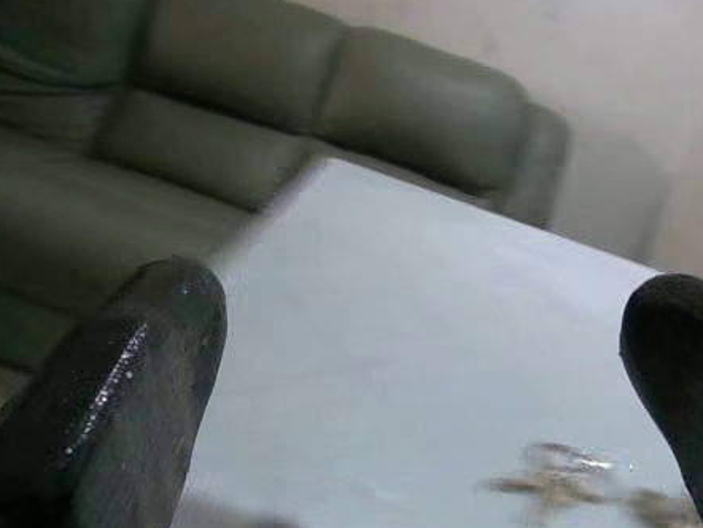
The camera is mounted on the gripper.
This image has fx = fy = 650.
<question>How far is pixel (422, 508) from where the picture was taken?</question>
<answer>About 25.6 cm.</answer>
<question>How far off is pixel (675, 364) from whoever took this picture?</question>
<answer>Depth: 8.6 cm.</answer>
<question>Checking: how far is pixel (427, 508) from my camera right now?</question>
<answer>Looks like 25.8 cm.</answer>
